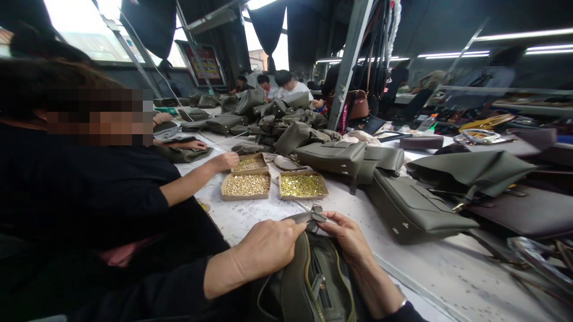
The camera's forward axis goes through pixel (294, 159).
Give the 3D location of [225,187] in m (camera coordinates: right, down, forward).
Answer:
(-0.258, 0.138, 0.521)

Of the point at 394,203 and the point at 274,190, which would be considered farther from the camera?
the point at 274,190

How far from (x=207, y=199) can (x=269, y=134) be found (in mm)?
487

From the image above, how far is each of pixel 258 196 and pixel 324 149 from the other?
348 mm

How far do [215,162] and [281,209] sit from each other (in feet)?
1.01

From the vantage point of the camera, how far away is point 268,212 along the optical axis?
1.478 ft

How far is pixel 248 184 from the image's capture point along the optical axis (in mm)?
541

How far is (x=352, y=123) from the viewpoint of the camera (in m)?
0.86

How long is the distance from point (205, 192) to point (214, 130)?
73.5 cm

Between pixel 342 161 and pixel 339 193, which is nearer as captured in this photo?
pixel 342 161

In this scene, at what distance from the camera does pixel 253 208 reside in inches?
18.17

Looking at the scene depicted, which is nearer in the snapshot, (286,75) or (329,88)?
(329,88)

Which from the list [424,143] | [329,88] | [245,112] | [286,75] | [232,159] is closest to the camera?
[232,159]

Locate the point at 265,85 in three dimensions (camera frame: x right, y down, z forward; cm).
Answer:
(-45.1, -148.7, 213.3)

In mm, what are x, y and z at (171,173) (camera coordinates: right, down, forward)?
(-490, 75, 555)

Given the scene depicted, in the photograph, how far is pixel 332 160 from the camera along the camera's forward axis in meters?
0.49

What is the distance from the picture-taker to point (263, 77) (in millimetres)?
2038

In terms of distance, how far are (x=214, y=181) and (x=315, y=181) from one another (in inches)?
16.16

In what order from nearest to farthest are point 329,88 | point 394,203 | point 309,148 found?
point 394,203
point 309,148
point 329,88

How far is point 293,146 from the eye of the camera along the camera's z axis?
67.4cm

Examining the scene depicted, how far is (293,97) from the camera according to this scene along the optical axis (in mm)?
1027

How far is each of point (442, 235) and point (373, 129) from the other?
672 millimetres

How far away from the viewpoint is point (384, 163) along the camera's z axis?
51.2 centimetres
